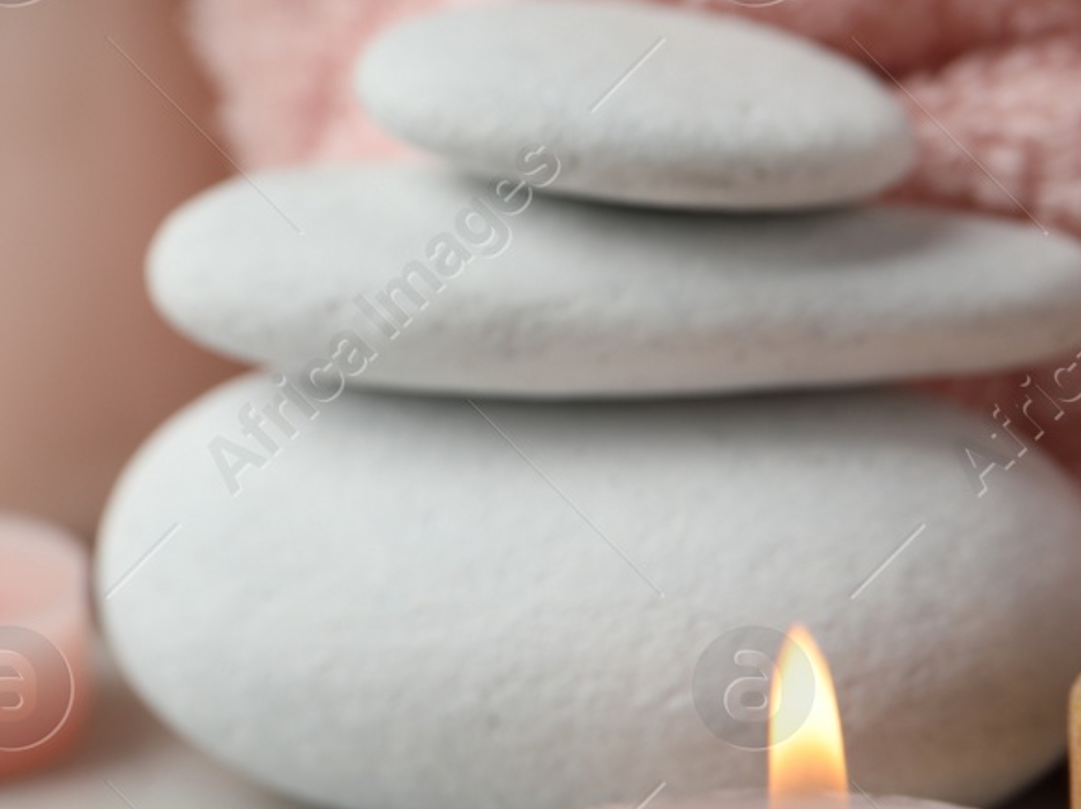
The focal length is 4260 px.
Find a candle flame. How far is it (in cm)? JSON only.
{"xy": [804, 724], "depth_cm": 26.5}
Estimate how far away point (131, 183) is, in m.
0.361
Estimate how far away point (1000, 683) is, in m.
0.290
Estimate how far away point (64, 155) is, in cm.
35.8
